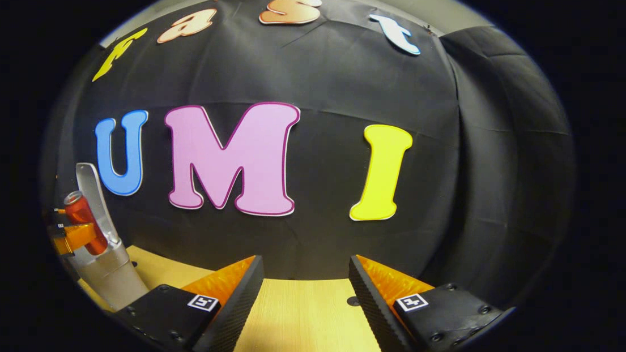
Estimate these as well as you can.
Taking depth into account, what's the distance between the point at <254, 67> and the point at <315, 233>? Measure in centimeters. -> That's roughly 62.8 cm.
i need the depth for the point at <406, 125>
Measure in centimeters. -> Estimated at 53.5 cm.
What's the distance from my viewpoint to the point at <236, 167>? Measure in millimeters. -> About 478 mm.
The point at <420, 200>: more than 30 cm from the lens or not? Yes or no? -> Yes.
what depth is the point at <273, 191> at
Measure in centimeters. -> It's about 50.8 cm away.
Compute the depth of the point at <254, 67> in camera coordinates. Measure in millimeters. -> Approximately 427 mm.
